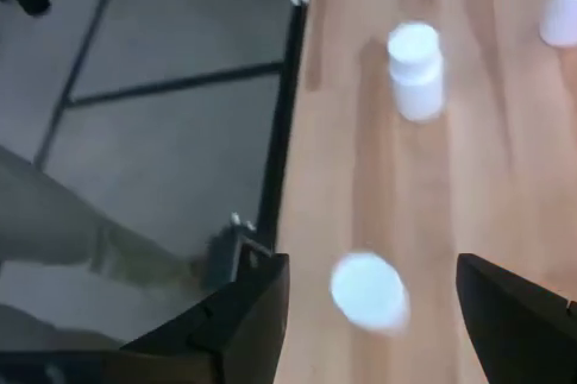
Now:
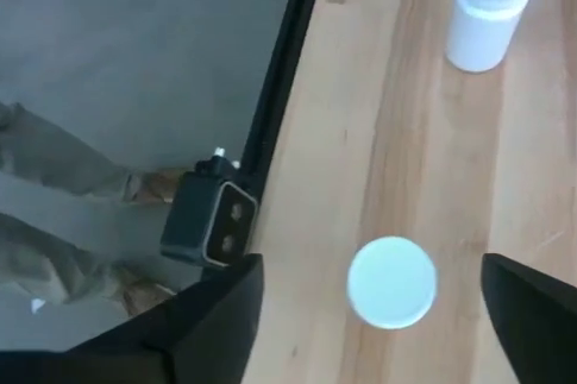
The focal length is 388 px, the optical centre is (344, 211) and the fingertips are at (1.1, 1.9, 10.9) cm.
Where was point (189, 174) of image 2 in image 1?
[216, 238]
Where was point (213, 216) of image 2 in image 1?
[236, 266]
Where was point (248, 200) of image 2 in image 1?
[262, 254]
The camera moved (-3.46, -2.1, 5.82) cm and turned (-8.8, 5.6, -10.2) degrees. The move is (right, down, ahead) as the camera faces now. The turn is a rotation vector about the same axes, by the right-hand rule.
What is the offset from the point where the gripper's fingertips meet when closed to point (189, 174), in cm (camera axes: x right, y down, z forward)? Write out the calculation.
In image 1: (216, 238)
Lens distortion: small
Corrected for the turn = (216, 238) rotated by (8.8, -5.6, 10.2) degrees = (174, 151)
Disparity in y = 151 − 174 = -23 px
Pixels from centre = 151 − 211 = -60 px
Depth = (focal length × move down − pixels from centre × move ahead) / disparity = (388 × (-2.1) − (-60) × 5.82) / (-23) = (-814.8 − (-349.2)) / (-23) = -465.6 / (-23) = 20.2 cm
Right of the camera = (x − centre x) × depth / focal length = (189 − 344) × 20.2 / 388 = -8.1 cm
Down from the camera = (y − centre y) × depth / focal length = (174 − 211) × 20.2 / 388 = -1.9 cm
From the fingertips = (right, down, depth) − fingertips = (-8.1, -1.9, 20.2) − (1.1, 1.9, 10.9) = (-9.2, -3.8, 9.3) cm
Between the fingers? no
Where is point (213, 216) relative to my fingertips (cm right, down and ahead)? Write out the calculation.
In image 1: (236, 266)
Lens distortion: small
Corrected for the turn = (236, 266) rotated by (8.8, -5.6, 10.2) degrees = (192, 183)
Disparity in y = 183 − 216 = -33 px
Pixels from centre = 183 − 211 = -28 px
Depth = (focal length × move down − pixels from centre × move ahead) / disparity = (388 × (-2.1) − (-28) × 5.82) / (-33) = (-814.8 − (-162.96)) / (-33) = -651.84 / (-33) = 19.8 cm
Right of the camera = (x − centre x) × depth / focal length = (213 − 344) × 19.8 / 388 = -6.7 cm
Down from the camera = (y − centre y) × depth / focal length = (216 − 211) × 19.8 / 388 = 0.3 cm
From the fingertips = (right, down, depth) − fingertips = (-6.7, 0.3, 19.8) − (1.1, 1.9, 10.9) = (-7.8, -1.6, 8.9) cm
Between the fingers? no
